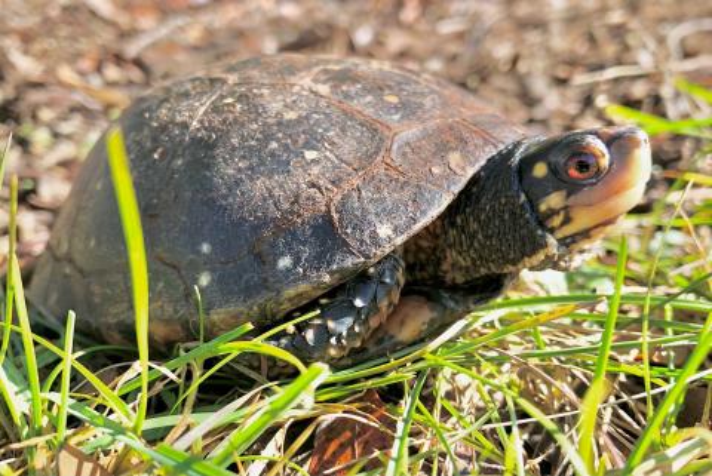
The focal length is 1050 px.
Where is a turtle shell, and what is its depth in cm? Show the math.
Position in the image: (261, 189)
Endpoints: (30, 291), (479, 104)
Size in pixels = sqrt((479 - 30)^2 + (291 - 104)^2) = 486 px
Physical size ≈ 11.0 cm
Distance = focal length * physical size / size in pixels = 1050 * 11.0 / 486 = 23.8 cm
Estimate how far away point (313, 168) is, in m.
0.231
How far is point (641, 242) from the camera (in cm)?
28.6
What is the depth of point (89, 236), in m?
0.256
